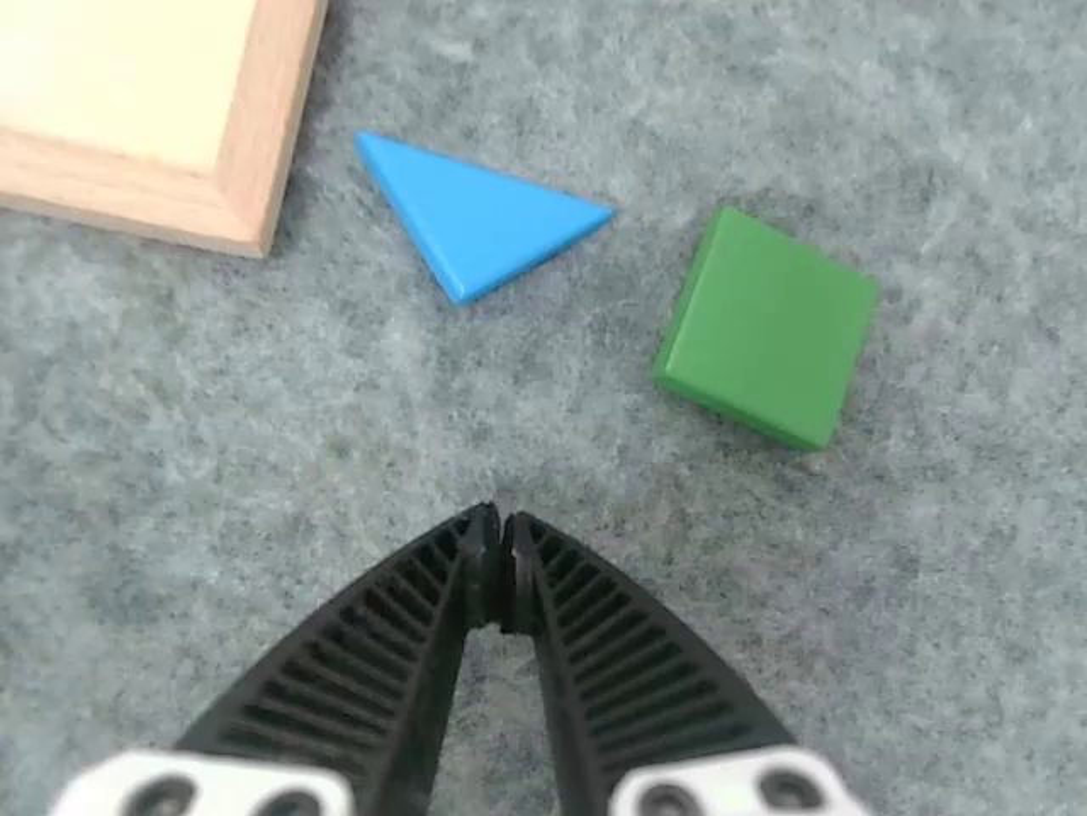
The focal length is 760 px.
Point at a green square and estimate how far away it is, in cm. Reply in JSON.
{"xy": [768, 328], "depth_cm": 14.3}
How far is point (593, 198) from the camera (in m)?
0.150
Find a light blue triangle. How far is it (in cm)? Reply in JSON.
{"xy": [478, 223], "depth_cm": 13.5}
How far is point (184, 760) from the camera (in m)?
0.071
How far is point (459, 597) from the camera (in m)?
0.109
